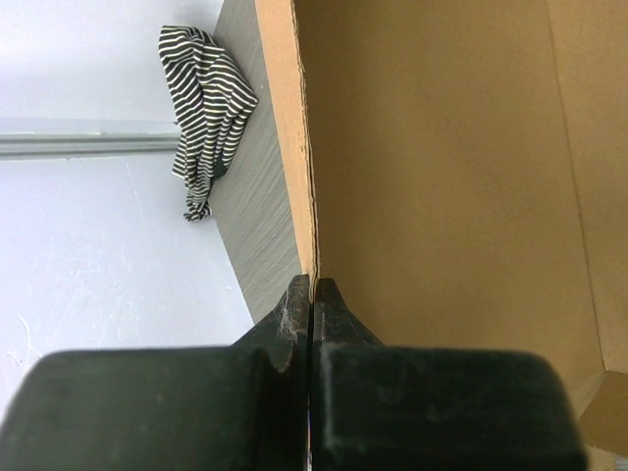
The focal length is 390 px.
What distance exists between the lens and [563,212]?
0.219m

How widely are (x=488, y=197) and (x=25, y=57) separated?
623 mm

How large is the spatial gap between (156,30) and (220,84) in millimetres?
144

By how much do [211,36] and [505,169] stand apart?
0.509 metres

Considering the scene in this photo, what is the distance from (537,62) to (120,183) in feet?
2.221

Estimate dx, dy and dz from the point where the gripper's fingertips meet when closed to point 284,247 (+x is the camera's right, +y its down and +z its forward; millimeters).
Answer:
(-38, -3, 362)

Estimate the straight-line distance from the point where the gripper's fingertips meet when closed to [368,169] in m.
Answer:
0.060

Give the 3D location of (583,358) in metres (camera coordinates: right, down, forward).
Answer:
(0.158, 0.071, 0.224)

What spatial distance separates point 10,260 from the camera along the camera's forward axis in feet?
1.817

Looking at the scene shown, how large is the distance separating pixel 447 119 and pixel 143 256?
589mm

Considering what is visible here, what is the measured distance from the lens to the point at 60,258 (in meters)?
0.587

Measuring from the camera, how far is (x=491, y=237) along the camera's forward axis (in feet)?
0.653

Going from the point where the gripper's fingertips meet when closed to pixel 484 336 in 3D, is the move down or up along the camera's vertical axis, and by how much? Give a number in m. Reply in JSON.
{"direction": "down", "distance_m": 0.034}

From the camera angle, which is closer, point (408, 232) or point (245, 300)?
point (408, 232)

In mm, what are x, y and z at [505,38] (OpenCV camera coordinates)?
(102, -106, 203)

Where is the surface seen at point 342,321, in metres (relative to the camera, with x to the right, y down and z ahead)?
(0.007, 0.021, 0.098)

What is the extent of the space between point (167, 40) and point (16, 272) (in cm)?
39.5

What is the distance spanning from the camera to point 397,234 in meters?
0.178

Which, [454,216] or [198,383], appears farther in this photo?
[454,216]

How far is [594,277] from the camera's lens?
0.224 metres

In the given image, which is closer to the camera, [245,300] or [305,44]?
[305,44]

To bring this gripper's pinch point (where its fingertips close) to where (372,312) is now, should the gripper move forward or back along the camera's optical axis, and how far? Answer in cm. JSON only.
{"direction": "forward", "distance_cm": 2.1}

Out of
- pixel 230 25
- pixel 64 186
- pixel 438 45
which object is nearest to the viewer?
pixel 438 45

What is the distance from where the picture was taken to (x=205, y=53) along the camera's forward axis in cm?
52.2

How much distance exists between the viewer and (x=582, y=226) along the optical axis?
0.734 feet

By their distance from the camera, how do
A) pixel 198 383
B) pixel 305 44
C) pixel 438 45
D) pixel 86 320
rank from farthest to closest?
pixel 86 320 > pixel 438 45 > pixel 305 44 > pixel 198 383

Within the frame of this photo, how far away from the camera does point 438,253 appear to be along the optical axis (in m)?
0.185
